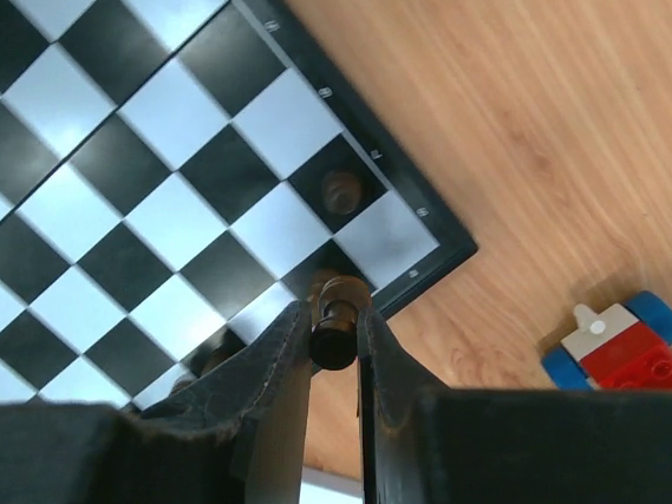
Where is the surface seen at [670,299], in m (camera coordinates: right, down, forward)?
(0.166, 0.023, 0.244)

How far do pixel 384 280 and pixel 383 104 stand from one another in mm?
77

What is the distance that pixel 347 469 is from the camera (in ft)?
0.908

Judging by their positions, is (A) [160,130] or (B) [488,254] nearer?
(A) [160,130]

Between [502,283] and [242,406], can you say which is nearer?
[242,406]

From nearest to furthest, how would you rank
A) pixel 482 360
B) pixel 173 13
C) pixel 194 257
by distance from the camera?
pixel 173 13, pixel 194 257, pixel 482 360

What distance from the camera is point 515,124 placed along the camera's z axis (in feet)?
0.719

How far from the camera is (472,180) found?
0.745 ft

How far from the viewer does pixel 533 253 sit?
0.779 ft

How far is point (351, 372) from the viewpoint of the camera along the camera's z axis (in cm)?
25.9

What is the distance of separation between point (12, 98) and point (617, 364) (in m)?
0.269

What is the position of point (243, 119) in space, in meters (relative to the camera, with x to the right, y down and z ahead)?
(-0.037, -0.053, 0.205)

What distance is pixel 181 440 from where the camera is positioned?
1.72 inches

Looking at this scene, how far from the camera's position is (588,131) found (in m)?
0.220

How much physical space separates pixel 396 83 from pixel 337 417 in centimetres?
16.9

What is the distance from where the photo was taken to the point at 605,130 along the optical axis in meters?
0.219

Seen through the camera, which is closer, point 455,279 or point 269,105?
point 269,105

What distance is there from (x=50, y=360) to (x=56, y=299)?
0.032m

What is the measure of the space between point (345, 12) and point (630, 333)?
18.2cm

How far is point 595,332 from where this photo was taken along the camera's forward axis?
221 mm

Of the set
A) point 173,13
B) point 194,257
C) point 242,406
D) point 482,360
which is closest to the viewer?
point 242,406

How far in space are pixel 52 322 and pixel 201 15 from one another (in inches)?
5.90

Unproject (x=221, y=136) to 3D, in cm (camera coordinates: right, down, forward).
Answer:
(-4.6, -4.7, 20.7)
